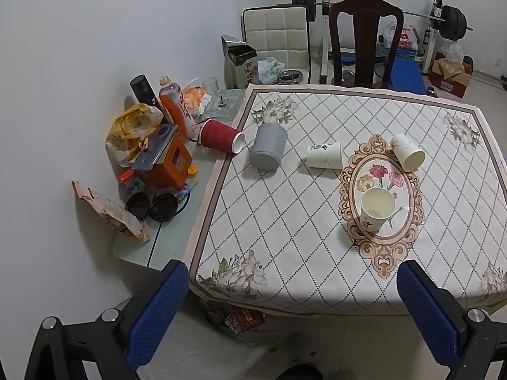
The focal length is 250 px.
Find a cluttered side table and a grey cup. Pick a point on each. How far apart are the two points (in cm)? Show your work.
Cluttered side table: at (174, 239), depth: about 57.7 cm
Grey cup: at (268, 152), depth: about 60.7 cm
Difference across the image: about 32.0 cm
Depth difference = 60.7 - 57.7 = 3.0 cm
Total distance = sqrt(difference across the image^2 + depth difference^2) = sqrt(32.0^2 + 3.0^2) = 32.1 cm
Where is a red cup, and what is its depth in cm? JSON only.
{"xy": [220, 135], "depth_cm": 66.4}
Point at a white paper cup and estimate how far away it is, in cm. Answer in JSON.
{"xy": [377, 209], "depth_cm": 48.5}
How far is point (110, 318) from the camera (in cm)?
6.2
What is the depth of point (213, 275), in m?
0.515
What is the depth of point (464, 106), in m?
0.770
